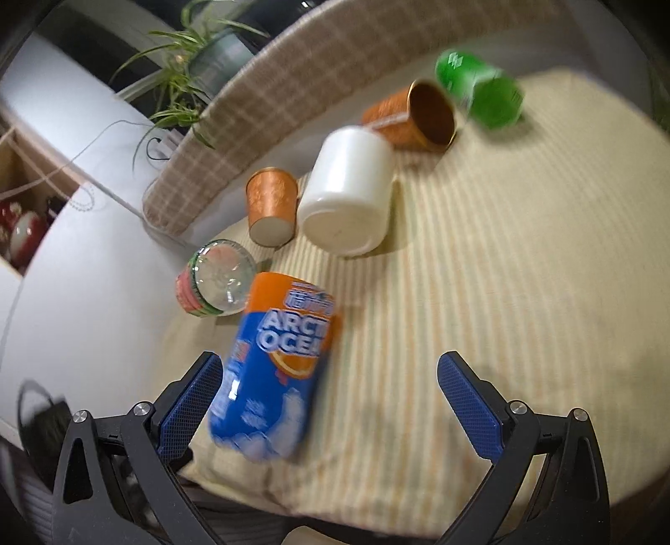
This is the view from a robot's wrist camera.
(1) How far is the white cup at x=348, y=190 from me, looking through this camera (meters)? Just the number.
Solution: 0.166
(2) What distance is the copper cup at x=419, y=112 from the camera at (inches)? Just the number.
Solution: 8.2
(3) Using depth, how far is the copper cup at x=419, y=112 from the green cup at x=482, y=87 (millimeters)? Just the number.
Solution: 75
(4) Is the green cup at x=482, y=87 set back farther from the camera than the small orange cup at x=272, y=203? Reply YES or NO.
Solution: NO.
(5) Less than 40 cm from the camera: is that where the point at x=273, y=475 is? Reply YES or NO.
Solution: YES.
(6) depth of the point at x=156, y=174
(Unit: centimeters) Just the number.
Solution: 56.3
